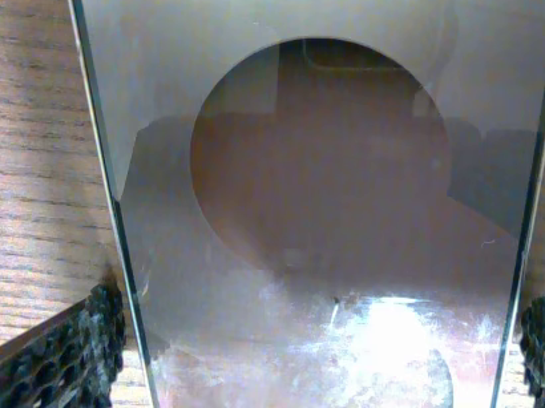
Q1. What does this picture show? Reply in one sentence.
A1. A shiny, reflective flat-faced object with a dark circle on it lies on a wood-grain surface, with black textured gripper fingers at the lower edges.

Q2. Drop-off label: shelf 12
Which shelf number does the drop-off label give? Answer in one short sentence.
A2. The label gives shelf 12.

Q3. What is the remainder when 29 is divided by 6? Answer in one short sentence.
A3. The remainder is 5.

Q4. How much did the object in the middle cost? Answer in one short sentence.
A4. I can't tell its price from the photo.

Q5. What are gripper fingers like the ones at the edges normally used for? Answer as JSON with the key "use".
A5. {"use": "grasping and holding objects"}

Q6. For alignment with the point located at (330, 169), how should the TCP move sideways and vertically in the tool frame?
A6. Slide 0 mm right and 35 mm up.

